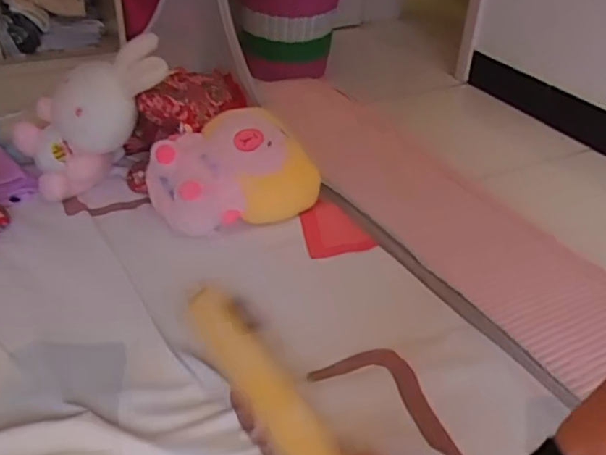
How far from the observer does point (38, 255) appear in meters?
0.70

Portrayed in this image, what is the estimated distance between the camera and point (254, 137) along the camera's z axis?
2.404 feet

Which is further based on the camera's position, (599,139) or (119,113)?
(599,139)

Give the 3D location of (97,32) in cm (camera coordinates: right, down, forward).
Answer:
(-64.8, -61.2, 183.4)

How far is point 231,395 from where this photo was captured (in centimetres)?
54.7

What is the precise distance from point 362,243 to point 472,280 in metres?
0.14

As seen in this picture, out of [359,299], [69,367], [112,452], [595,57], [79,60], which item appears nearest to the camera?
[112,452]

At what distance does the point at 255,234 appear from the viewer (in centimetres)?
74.7

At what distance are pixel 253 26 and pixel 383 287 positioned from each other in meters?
1.36

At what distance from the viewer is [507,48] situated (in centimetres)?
179.9

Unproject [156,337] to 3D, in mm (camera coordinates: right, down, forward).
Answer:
(-153, 115, 601)

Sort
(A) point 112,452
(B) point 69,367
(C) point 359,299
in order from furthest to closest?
(C) point 359,299 → (B) point 69,367 → (A) point 112,452

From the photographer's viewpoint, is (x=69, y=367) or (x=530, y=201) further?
(x=530, y=201)

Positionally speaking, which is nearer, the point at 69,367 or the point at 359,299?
the point at 69,367

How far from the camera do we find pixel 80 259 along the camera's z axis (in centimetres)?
71.0

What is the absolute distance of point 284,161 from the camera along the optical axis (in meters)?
0.74

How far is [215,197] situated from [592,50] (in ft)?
4.22

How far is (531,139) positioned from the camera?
63.97 inches

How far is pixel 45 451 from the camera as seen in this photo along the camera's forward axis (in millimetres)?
490

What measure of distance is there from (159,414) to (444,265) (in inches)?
15.25

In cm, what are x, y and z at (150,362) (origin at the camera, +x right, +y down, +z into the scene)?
(-15.3, 13.6, 58.0)

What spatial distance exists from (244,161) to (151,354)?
0.27 m

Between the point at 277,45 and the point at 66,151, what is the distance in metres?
1.18
